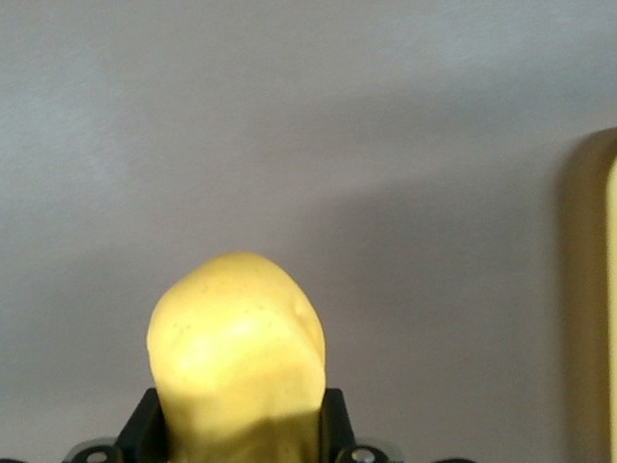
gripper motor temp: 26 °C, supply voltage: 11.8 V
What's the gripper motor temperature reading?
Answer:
The gripper motor is at 26 °C.
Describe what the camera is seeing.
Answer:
A lumpy yellow object sits between black gripper fingers in front of a plain grey surface, with part of another yellow item at the right edge.
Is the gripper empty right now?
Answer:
No, it isn't.
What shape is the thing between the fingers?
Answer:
It's a rounded, slightly lumpy oval.
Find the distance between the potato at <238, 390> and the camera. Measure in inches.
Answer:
I'd say 5.0 inches.
